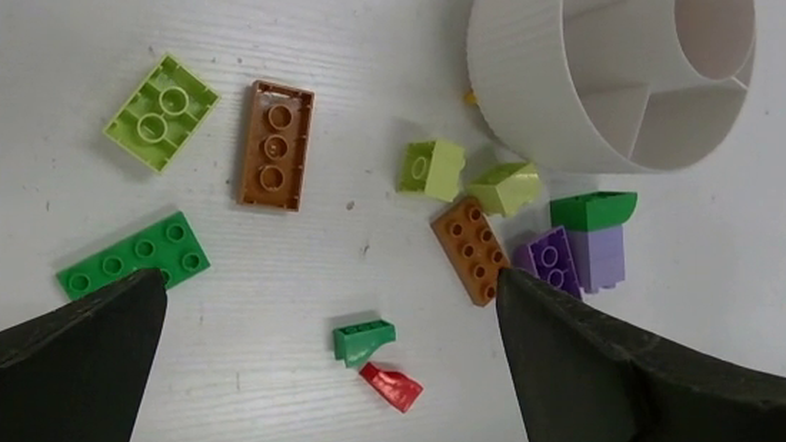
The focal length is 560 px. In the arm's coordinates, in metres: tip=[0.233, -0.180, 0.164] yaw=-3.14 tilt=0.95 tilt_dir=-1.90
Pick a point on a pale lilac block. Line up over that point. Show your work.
Pale lilac block: pixel (596, 251)
Where the gripper would land: (213, 248)
Error right in the image ~ 0.238 m
Error up in the image ~ -0.006 m
Image right, in the arm's axes = (cos(yaw), sin(yaw)) = (cos(-3.14), sin(-3.14)) = (-1.000, -0.002)
Image up, in the arm's axes = (-sin(yaw), cos(yaw)) = (0.002, -1.000)
Move = error right * image right + error up * image up = 0.238 * (-1.000, -0.002) + (-0.006) * (0.002, -1.000) = (-0.238, 0.006) m
Target = tip + move = (0.233, -0.180) + (-0.238, 0.006) = (-0.005, -0.174) m
Length of the move = sqrt((-0.238)**2 + 0.006**2) = 0.238 m
Lined up before the move (within 0.02 m)? 0.238 >= 0.02, so no
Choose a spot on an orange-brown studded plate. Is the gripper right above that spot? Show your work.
Orange-brown studded plate: pixel (282, 110)
Where the gripper would land: (213, 248)
Error right in the image ~ 0.034 m
Error up in the image ~ 0.072 m
Image right, in the arm's axes = (cos(yaw), sin(yaw)) = (cos(-3.14), sin(-3.14)) = (-1.000, -0.002)
Image up, in the arm's axes = (-sin(yaw), cos(yaw)) = (0.002, -1.000)
Move = error right * image right + error up * image up = 0.034 * (-1.000, -0.002) + 0.072 * (0.002, -1.000) = (-0.034, -0.072) m
Target = tip + move = (0.233, -0.180) + (-0.034, -0.072) = (0.199, -0.252) m
Length of the move = sqrt((-0.034)**2 + (-0.072)**2) = 0.080 m
Lined up (within 0.02 m)? 0.080 >= 0.02, so no
